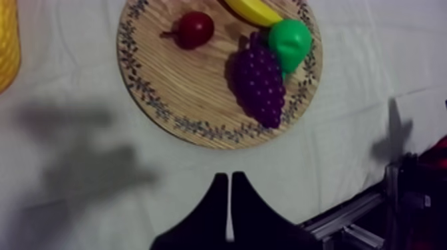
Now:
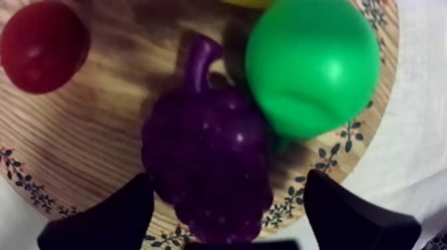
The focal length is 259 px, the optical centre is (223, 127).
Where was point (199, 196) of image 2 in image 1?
[265, 73]
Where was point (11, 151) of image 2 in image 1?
[150, 82]
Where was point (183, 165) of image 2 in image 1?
[259, 63]
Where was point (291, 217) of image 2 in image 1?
[293, 117]
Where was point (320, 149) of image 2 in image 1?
[298, 82]
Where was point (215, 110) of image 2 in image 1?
[266, 48]
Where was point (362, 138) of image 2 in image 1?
[314, 78]
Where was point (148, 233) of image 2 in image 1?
[226, 129]
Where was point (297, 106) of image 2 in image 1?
[288, 47]
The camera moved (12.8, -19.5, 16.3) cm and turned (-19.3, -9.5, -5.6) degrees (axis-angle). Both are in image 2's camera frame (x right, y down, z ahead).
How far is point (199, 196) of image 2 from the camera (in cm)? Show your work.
Match in image 1: (265, 73)
Lens distortion: small
With the camera's turn undone = (265, 73) rotated by (19.3, 9.5, 5.6) degrees = (332, -27)
Disparity in y = -27 - 196 = -223 px
Pixels from centre = -27 - 127 = -154 px
Depth = (focal length · move down - pixels from centre · move ahead) / disparity = (259 · (-19.5) - (-154) · 16.3) / (-223) = (-5050.5 - (-2510.2)) / (-223) = -2540.3 / (-223) = 11.4 cm
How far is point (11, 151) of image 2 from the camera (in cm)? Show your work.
Match in image 1: (150, 82)
Lens distortion: too large to triangulate
Depth ≈ 14.6 cm
